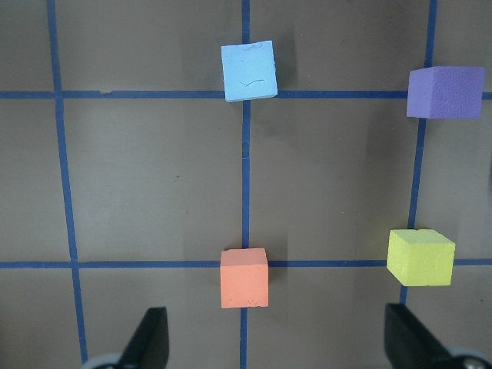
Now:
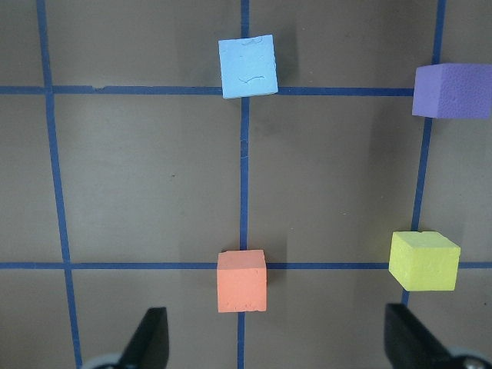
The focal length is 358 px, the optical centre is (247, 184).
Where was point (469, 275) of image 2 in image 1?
[464, 272]
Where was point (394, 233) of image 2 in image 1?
[391, 231]
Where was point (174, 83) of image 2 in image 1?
[178, 87]
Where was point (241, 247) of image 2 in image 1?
[243, 246]
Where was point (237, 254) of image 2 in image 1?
[240, 252]
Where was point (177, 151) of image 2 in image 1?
[181, 153]
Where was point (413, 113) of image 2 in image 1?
[408, 114]
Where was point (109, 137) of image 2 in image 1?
[116, 139]
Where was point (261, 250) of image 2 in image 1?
[263, 249]
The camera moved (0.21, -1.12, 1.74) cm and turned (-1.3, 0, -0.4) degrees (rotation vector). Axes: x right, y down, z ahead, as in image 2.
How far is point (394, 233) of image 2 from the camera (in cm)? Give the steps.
In image 1: (391, 231)
Lens distortion: small
Corrected for the turn = (391, 231) rotated by (1.3, 0, 0.4) degrees = (390, 224)
Disparity in y = 224 - 233 = -9 px, too small to triangulate
Depth by eye ≈ 49.4 cm
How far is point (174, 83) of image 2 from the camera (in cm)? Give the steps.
In image 1: (178, 87)
Lens distortion: small
Corrected for the turn = (178, 87) rotated by (1.3, 0, 0.4) degrees = (178, 78)
Disparity in y = 78 - 83 = -5 px, too small to triangulate
Depth by eye ≈ 44.5 cm
